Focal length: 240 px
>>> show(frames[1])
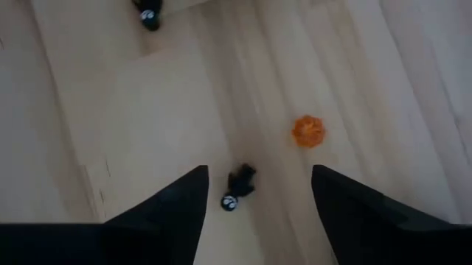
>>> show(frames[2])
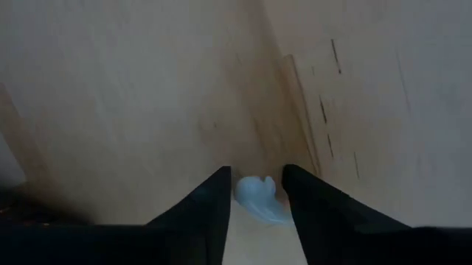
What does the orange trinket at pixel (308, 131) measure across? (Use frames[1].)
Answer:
2.3 centimeters or so.
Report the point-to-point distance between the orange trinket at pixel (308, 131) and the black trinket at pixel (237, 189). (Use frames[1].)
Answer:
Roughly 6.5 centimeters in a straight line.
